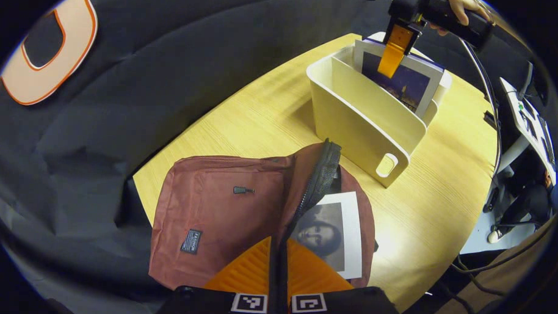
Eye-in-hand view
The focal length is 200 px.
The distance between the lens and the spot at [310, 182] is 6 in.
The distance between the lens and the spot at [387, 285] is 10 in.
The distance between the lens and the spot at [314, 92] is 14 in.
